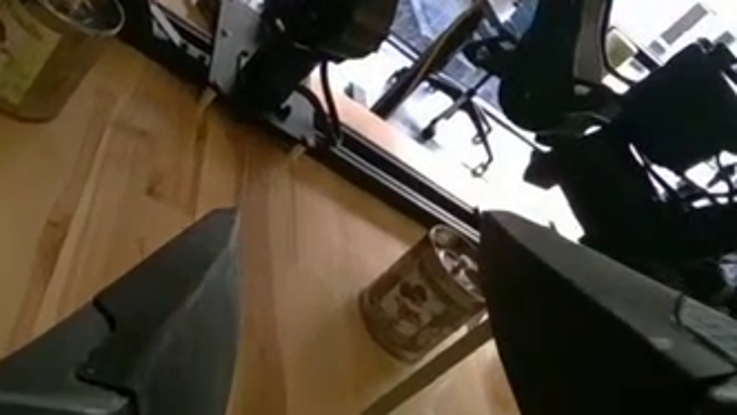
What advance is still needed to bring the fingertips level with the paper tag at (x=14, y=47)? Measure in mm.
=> approximately 363 millimeters
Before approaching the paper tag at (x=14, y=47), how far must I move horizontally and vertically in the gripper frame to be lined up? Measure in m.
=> 0.206 meters to the left and 0.073 meters down
